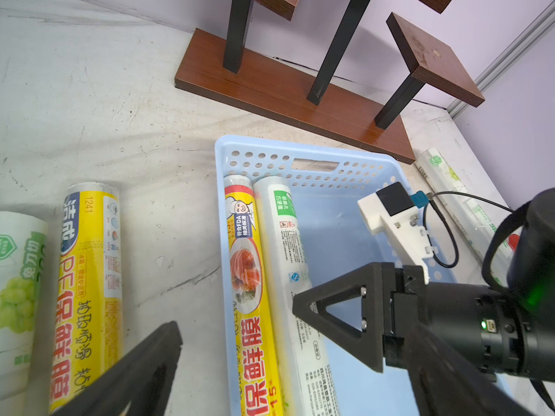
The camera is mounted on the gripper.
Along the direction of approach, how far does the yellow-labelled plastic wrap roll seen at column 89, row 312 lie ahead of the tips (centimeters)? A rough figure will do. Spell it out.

six centimetres

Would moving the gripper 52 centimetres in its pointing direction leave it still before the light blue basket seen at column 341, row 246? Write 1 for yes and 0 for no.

0

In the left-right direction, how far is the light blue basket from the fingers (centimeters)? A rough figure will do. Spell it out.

six centimetres right

